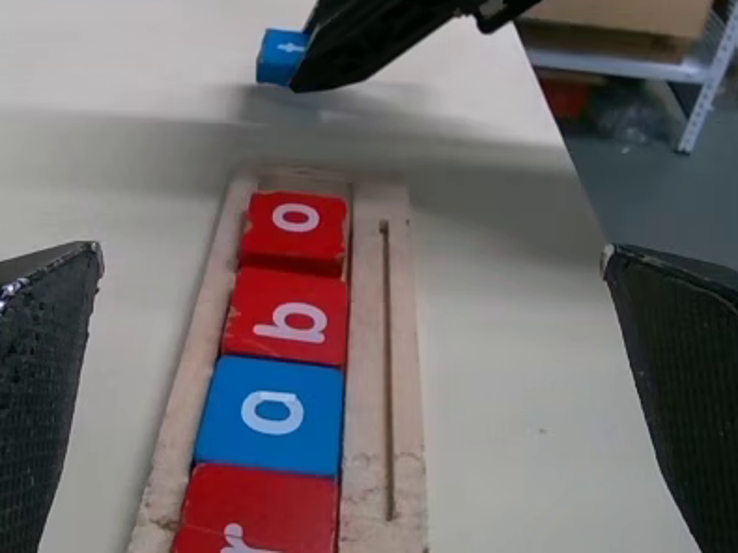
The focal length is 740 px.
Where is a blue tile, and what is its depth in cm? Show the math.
Position in the image: (275, 413)
Edge pixels: (205, 408), (341, 423)
Span in pixels = √((341 − 205)² + (423 − 408)²) = 137 px
Physical span ≈ 3.1 cm
Distance = focal length × physical span ÷ span in pixels = 740 × 3.1 ÷ 137 = 16.7 cm
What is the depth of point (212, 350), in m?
0.189
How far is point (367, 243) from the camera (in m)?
0.230
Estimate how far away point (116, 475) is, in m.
0.164
